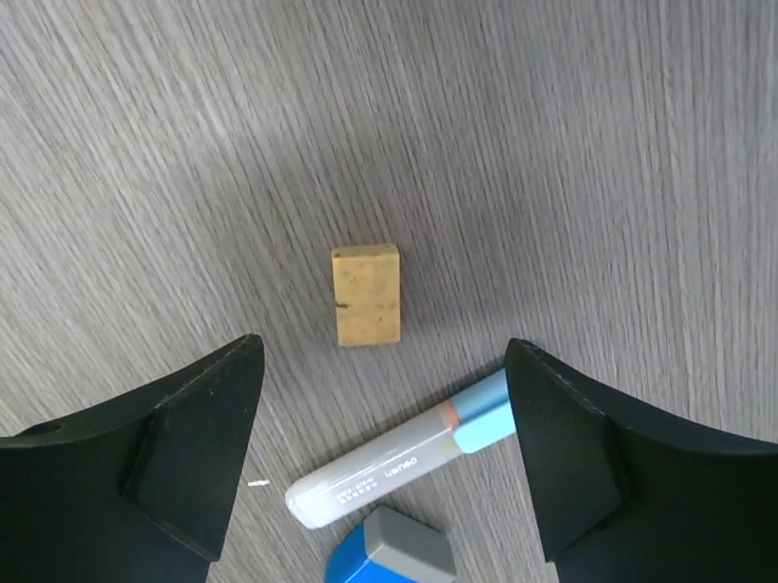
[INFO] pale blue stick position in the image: x=401, y=462
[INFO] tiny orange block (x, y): x=366, y=294
